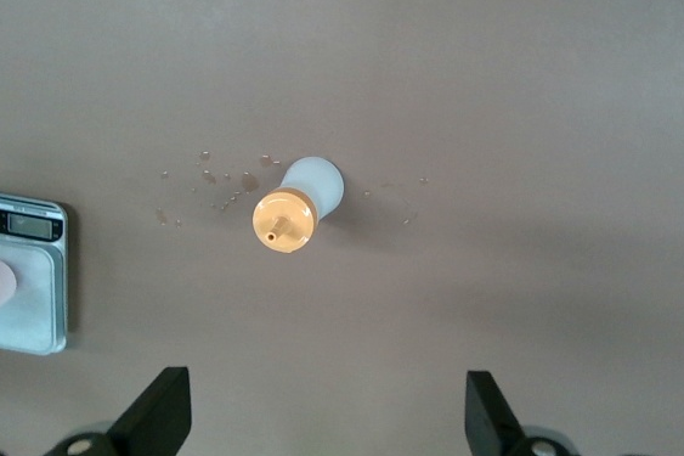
tool tip to the bottle at (293, 206): 24.7 centimetres
